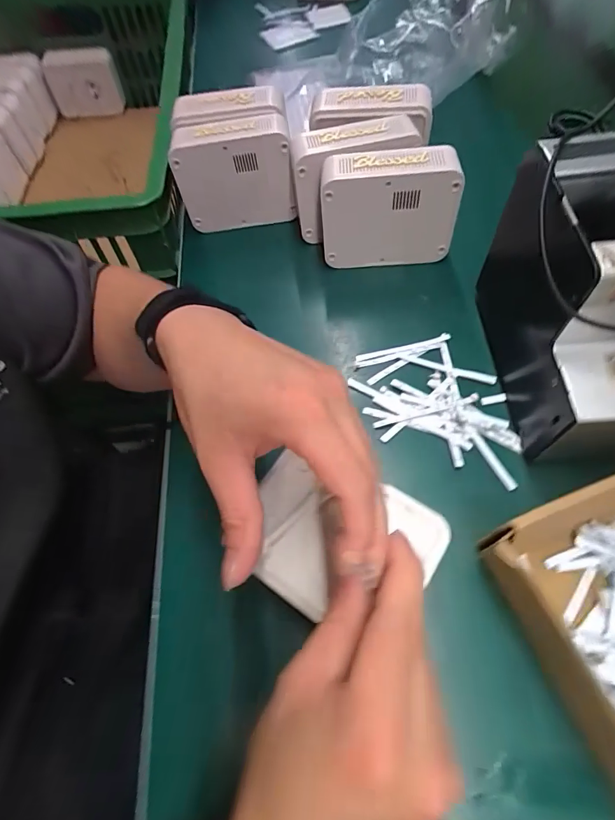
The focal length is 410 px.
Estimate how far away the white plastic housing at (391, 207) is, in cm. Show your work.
Edge pixels: (320, 195), (462, 195)
Physical size ≈ 14.1 cm
Apparent size = 462 - 320 = 142 px
Distance = focal length * physical size / apparent size = 410 * 14.1 / 142 = 40.7 cm
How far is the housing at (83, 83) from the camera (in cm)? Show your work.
Edge pixels: (46, 82), (120, 82)
Physical size ≈ 14.8 cm
Apparent size = 120 - 46 = 74 px
Distance = focal length * physical size / apparent size = 410 * 14.8 / 74 = 82.0 cm
